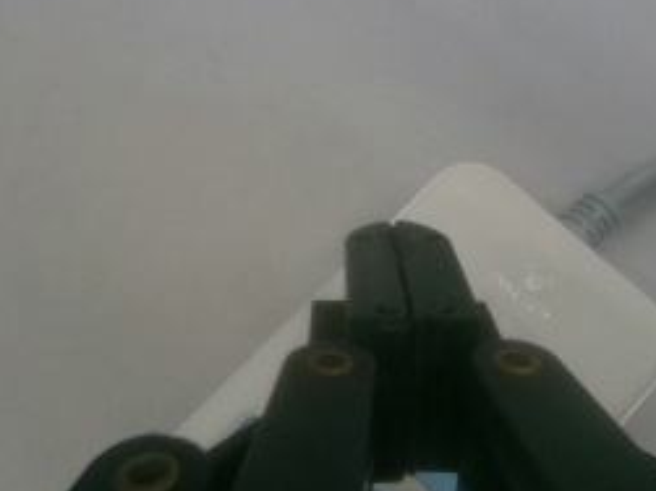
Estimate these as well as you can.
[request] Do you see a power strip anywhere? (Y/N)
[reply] Y
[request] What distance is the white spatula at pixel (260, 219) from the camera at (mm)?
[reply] Not in frame
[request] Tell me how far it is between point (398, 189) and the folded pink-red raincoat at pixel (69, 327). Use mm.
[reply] Folded pink-red raincoat not visible
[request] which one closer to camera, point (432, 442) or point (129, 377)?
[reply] Point (432, 442)
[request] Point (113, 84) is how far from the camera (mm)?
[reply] 190 mm
